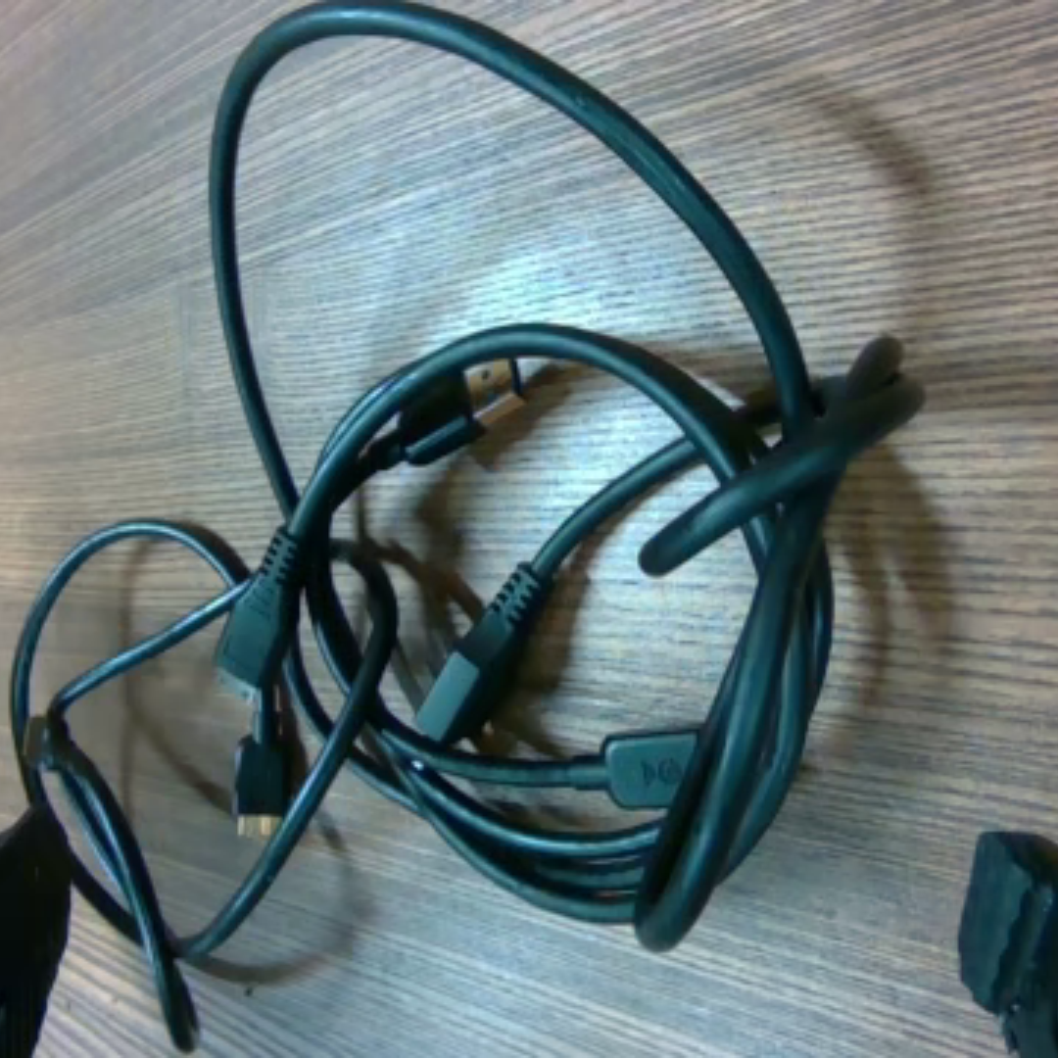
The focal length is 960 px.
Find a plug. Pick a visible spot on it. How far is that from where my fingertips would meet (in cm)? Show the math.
Where the fingertips would meet: at (529, 876), depth ≈ 9.5 cm
Plug: at (465, 695), depth ≈ 21.3 cm
Ahead = object depth − fingertip depth = 21.3 − 9.5 = 11.8 cm
Right of the fingertips ≈ -1.4 cm
Down from the fingertips ≈ 0.3 cm
Total distance = √(ahead² + right² + down²) = √(11.8² + (-1.4)² + 0.3²) = 11.9 cm
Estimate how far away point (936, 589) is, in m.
0.165
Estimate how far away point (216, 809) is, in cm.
29.3
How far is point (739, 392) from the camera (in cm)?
18.6
